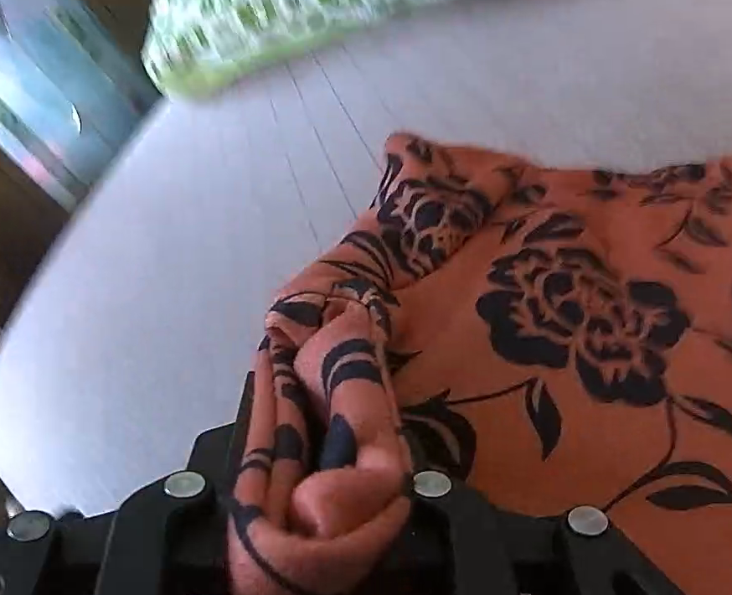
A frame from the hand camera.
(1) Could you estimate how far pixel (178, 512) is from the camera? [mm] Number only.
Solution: 75
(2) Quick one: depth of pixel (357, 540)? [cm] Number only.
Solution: 7.2
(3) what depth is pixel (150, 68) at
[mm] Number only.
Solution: 587
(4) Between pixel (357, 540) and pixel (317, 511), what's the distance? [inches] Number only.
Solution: 0.3
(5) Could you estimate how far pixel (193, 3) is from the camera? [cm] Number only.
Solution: 52.7
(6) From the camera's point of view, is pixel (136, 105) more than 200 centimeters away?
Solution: No
